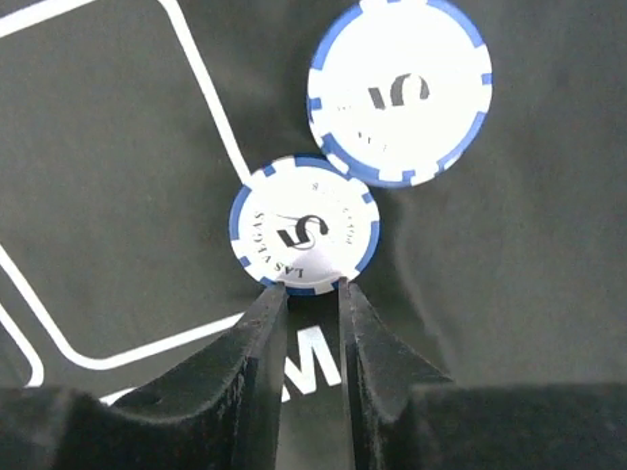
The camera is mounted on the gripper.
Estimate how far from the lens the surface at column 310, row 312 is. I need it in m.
0.155m.
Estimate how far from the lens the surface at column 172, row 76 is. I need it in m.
0.129m.
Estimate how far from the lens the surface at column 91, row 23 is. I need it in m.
0.124m.
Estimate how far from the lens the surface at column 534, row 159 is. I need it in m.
0.140m.
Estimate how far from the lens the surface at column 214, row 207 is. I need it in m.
0.142m.
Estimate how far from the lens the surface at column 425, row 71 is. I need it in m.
0.113m.
